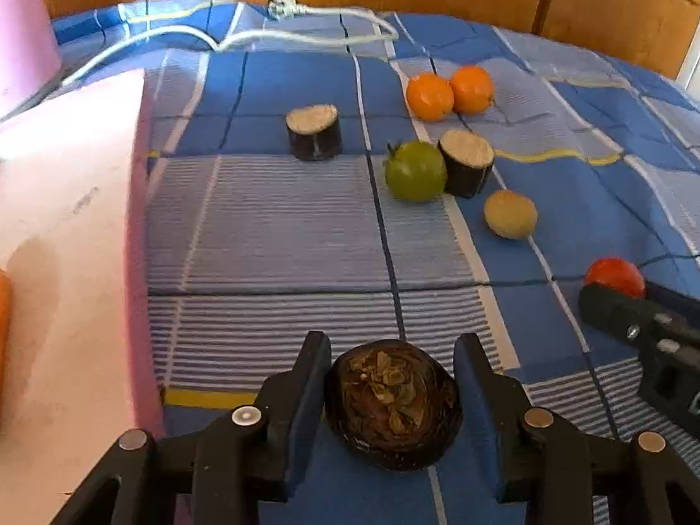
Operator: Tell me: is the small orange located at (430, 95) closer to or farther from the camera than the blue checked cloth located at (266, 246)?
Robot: Farther.
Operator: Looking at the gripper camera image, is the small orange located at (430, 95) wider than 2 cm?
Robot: Yes.
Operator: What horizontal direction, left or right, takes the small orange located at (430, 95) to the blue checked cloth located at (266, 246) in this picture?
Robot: Left.
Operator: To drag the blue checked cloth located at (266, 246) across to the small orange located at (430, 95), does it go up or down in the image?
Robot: Up.
